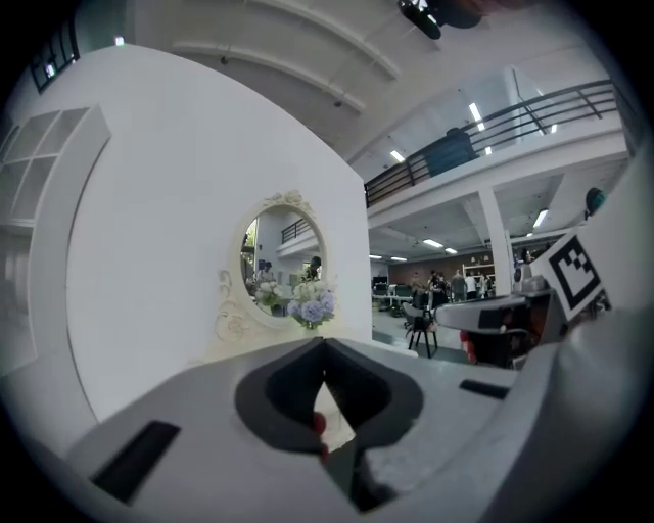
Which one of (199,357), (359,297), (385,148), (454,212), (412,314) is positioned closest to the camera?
(199,357)

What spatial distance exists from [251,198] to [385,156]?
592.1 cm

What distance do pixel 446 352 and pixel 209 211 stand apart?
117.30 inches

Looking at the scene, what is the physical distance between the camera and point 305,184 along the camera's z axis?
33.48 inches

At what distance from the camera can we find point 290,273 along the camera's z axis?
2.464 feet

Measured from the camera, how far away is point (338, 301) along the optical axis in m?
0.884

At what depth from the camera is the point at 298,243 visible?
800mm

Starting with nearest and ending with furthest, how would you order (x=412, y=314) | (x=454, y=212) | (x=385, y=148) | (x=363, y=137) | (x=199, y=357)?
(x=199, y=357) → (x=412, y=314) → (x=454, y=212) → (x=363, y=137) → (x=385, y=148)

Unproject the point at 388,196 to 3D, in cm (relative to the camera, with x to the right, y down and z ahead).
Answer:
(136.6, -141.2, 308.9)

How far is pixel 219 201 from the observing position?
0.573 metres

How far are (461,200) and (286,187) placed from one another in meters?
2.692

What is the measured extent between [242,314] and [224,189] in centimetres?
55.8

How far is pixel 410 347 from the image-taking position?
1.910m

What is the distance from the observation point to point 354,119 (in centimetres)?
361.2

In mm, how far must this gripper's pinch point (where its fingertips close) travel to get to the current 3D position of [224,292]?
615

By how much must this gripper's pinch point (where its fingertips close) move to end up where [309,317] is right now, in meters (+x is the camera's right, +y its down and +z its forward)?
(-0.055, 0.101, 0.296)

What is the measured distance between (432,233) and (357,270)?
4.225m

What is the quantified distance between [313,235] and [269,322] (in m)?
0.505

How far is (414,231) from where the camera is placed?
13.088 ft

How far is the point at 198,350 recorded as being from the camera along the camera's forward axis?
17.94 inches

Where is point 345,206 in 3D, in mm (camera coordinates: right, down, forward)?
(139, -386, 1054)

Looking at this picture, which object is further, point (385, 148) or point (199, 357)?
point (385, 148)

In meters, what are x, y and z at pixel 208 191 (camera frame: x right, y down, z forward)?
(-0.516, -0.307, 0.548)

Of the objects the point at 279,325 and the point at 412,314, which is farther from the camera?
the point at 412,314

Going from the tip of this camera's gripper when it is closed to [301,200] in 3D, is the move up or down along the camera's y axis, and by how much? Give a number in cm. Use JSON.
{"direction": "up", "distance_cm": 38.8}

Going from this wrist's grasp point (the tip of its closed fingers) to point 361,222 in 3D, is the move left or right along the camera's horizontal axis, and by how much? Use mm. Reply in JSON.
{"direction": "right", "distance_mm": 260}

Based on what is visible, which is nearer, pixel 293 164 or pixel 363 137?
pixel 293 164
